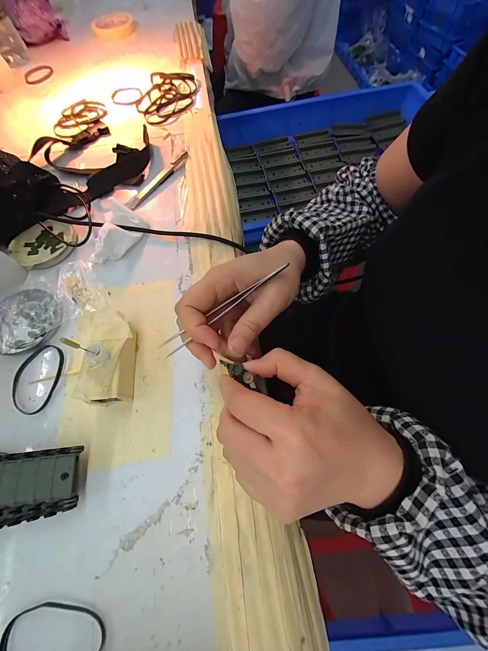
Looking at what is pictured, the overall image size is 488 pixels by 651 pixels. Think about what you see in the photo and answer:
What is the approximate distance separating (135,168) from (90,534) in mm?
436

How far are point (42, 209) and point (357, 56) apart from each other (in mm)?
2740

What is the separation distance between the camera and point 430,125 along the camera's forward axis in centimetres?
24.5

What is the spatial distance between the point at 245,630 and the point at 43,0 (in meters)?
1.09

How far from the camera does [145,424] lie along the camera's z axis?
0.24m

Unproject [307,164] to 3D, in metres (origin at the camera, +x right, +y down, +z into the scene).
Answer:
(0.156, -0.398, 0.614)

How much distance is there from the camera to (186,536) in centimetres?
20.2

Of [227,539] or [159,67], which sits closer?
[227,539]

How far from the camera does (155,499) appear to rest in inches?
8.38

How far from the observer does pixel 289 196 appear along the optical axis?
1.893ft

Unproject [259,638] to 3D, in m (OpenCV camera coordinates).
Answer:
(0.010, 0.214, 0.171)

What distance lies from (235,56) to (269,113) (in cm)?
32.1

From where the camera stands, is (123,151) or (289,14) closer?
(123,151)

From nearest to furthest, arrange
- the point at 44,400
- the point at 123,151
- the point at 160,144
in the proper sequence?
the point at 44,400 < the point at 123,151 < the point at 160,144

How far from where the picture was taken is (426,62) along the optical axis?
1.69 metres

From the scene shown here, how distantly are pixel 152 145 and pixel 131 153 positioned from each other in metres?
0.06

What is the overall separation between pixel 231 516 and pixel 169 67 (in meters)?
0.78

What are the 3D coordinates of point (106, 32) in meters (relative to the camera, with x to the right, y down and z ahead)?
(-0.326, -0.696, 0.591)

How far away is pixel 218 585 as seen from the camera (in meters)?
0.19

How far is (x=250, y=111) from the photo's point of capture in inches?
23.85

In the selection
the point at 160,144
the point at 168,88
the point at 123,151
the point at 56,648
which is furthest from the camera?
the point at 168,88

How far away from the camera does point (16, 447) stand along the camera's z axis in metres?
0.23
